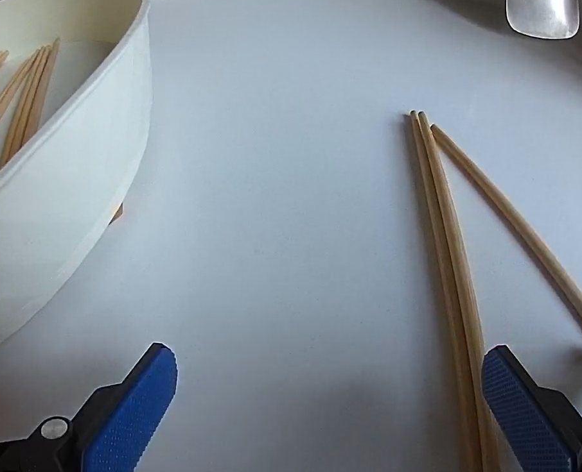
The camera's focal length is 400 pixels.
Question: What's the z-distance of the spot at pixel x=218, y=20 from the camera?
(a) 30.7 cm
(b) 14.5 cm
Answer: (a)

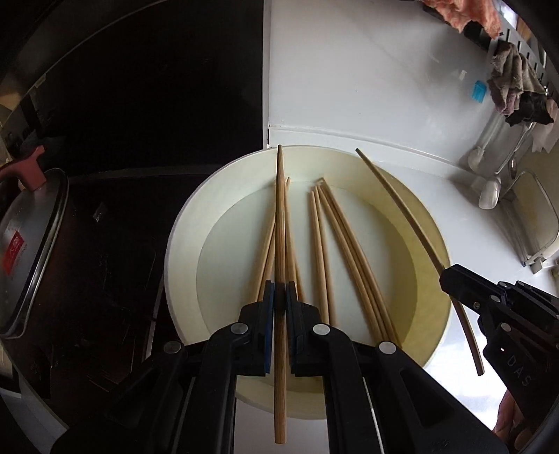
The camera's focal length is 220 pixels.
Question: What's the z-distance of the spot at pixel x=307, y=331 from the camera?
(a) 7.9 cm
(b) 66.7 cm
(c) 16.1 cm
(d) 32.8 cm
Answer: (a)

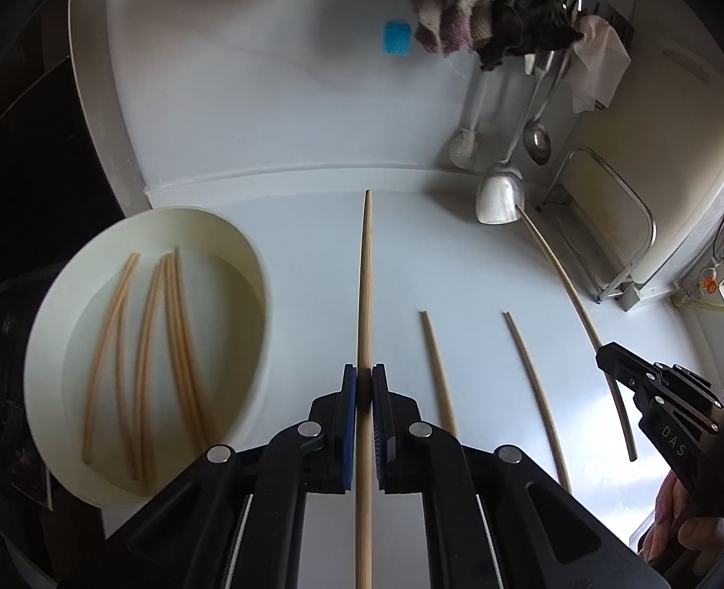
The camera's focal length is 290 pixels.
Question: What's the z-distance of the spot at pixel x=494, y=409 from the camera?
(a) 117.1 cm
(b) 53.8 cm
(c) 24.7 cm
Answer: (c)

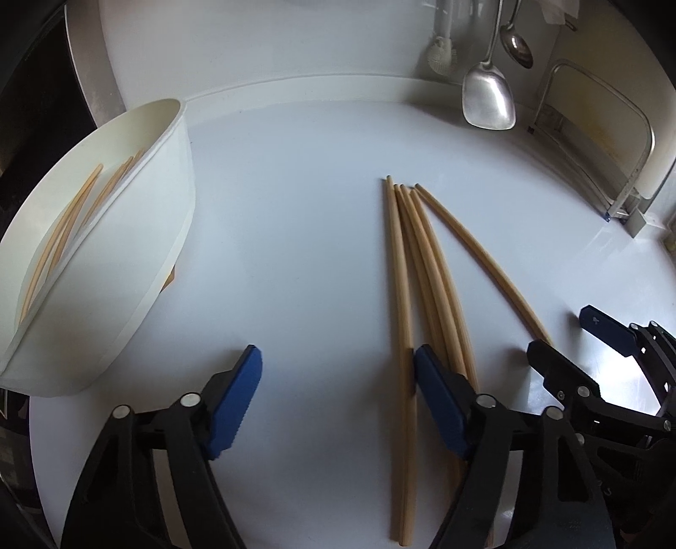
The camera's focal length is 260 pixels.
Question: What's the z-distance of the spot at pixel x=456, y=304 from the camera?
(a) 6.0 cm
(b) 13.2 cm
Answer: (b)

